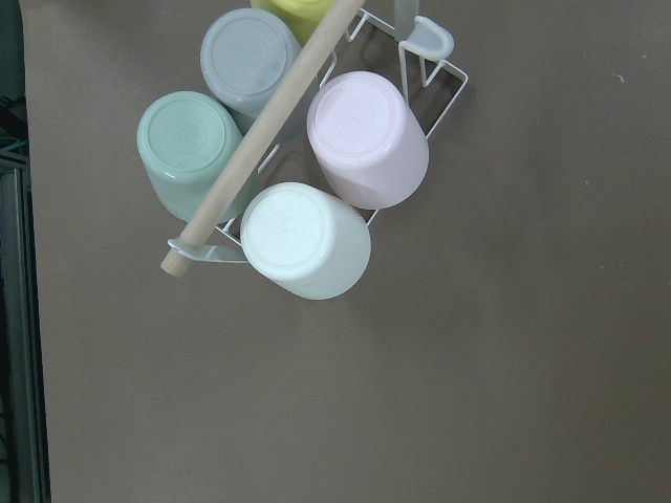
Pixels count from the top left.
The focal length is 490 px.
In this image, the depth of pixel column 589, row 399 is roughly 409 mm.
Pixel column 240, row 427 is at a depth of 439 mm.
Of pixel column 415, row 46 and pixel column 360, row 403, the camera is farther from pixel column 360, row 403.
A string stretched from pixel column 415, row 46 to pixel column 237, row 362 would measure 302 mm.
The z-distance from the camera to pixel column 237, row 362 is 440 mm.
